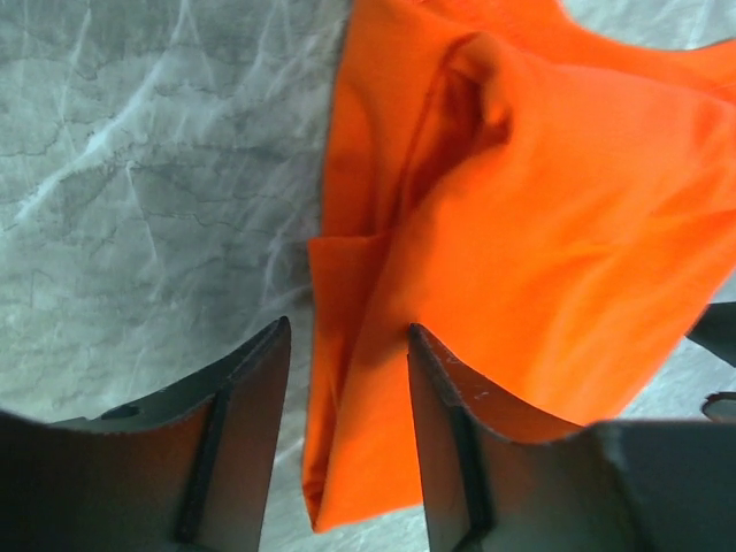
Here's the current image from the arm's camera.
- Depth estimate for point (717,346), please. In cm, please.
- 28.2 cm
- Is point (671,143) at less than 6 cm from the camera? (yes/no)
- No
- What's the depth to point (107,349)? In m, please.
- 0.134 m
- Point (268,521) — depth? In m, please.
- 0.210 m
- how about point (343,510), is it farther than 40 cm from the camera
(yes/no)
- No
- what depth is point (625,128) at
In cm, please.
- 13.6 cm
